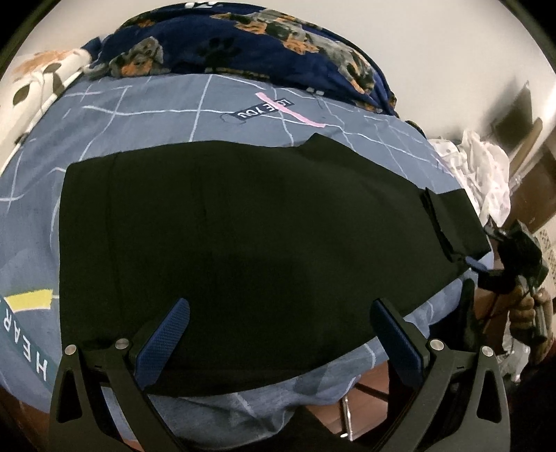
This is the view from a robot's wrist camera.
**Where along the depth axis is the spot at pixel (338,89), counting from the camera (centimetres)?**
40.0cm

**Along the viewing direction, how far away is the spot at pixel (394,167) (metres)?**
0.352m

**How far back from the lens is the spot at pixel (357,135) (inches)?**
13.9in

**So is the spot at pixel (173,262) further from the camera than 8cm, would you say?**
Yep

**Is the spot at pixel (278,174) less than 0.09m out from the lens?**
Nope

